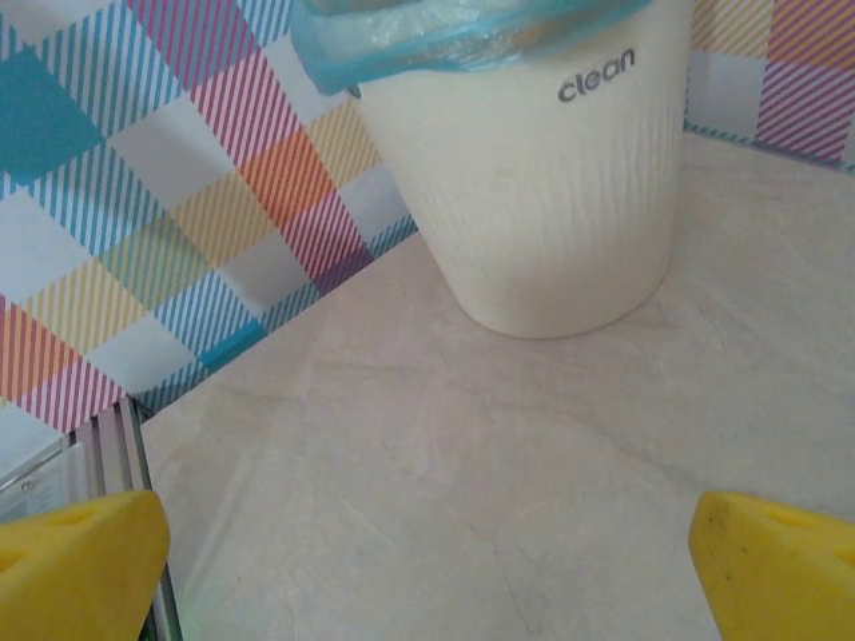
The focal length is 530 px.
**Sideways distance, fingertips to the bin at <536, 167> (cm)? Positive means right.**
+7.0

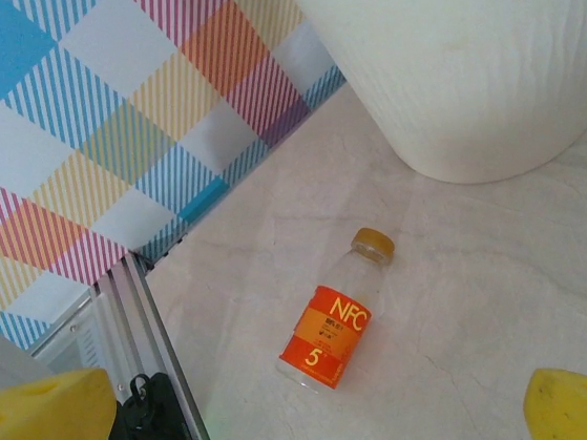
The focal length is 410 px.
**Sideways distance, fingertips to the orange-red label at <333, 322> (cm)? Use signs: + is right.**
+1.5

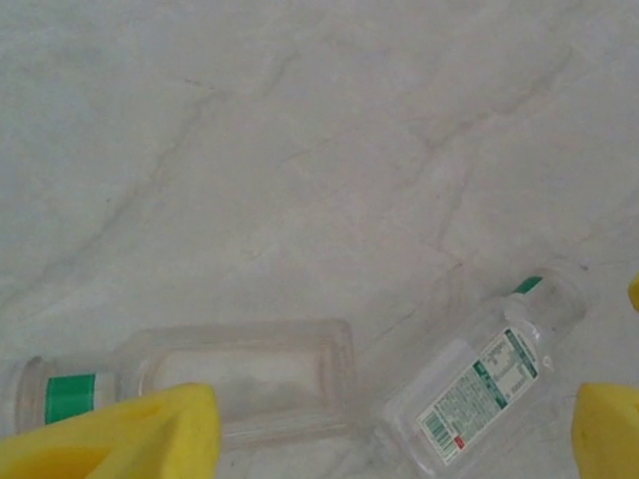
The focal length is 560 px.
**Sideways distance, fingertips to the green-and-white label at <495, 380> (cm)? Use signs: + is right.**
+5.1

